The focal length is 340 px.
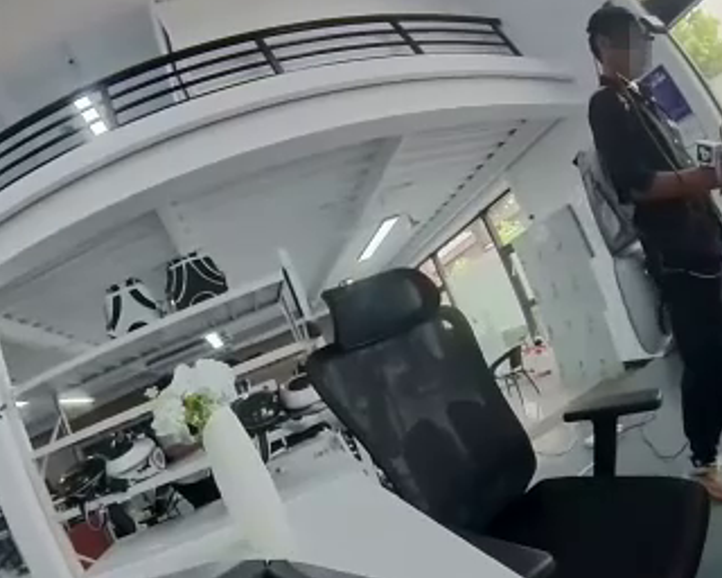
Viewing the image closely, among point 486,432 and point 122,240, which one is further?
point 122,240

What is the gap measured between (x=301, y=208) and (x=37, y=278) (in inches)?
101.48

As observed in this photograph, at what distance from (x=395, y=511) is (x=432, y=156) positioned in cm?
382.4

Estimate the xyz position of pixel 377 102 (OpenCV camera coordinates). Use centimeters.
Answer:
(15.3, -127.5, 237.8)

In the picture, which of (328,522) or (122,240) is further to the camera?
(122,240)

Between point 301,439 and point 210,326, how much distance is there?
1.122 metres

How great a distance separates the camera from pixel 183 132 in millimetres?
1926

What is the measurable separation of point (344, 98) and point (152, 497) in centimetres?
330.7

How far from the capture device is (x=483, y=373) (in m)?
0.921

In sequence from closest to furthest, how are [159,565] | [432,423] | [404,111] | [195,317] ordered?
[159,565]
[432,423]
[195,317]
[404,111]

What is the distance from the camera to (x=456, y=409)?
0.831 meters

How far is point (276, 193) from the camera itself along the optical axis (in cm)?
308.9

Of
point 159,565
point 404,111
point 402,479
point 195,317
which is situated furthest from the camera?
point 404,111

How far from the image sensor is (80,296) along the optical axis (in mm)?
2703

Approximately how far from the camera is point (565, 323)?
347.6 centimetres

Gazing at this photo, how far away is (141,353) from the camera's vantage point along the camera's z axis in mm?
1993

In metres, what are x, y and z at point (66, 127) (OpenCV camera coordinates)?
(-2.075, -1.406, 1.994)

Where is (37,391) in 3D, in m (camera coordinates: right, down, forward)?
(-2.068, 0.539, 1.495)

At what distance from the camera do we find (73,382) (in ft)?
5.841

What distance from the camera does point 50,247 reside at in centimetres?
161.5

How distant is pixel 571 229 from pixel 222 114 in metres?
3.102

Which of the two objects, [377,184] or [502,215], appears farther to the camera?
[502,215]

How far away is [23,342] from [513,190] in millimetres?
5596
